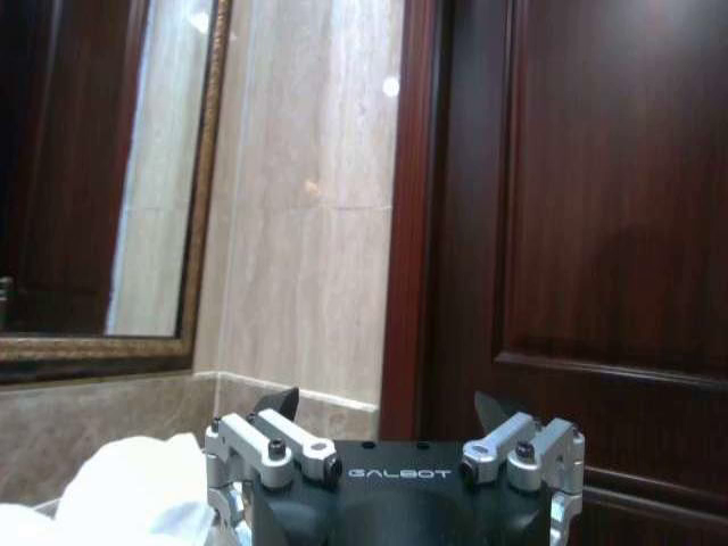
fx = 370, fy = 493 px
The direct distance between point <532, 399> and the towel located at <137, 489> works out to 0.642 m.
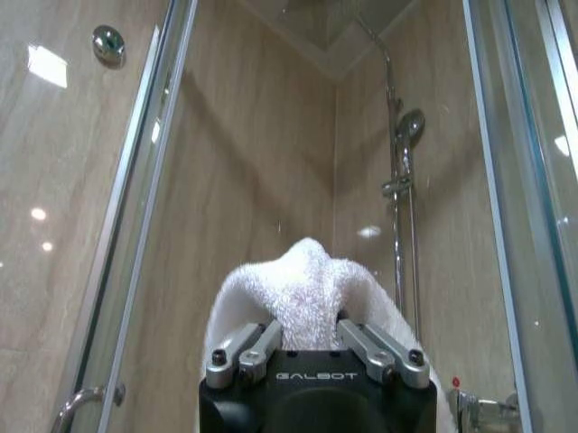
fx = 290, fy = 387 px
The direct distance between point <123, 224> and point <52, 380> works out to 0.326 m.
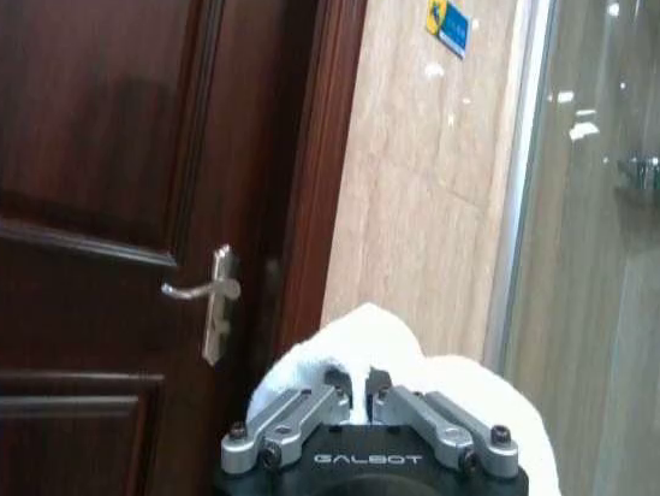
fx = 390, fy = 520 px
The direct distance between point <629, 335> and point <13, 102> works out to 1.066 m.
